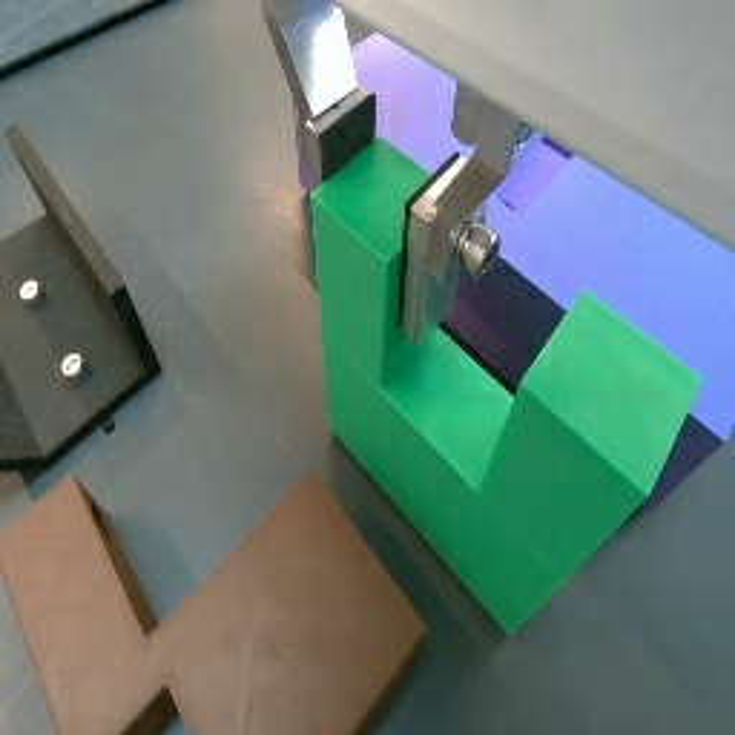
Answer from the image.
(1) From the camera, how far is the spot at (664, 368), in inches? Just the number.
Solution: 4.2
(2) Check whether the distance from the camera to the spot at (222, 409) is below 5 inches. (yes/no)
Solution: No.
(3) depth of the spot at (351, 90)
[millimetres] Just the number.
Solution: 134
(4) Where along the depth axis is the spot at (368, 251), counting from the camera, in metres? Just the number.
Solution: 0.125
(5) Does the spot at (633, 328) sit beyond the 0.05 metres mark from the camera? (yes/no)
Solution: Yes.
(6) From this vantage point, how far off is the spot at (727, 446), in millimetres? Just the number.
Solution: 213
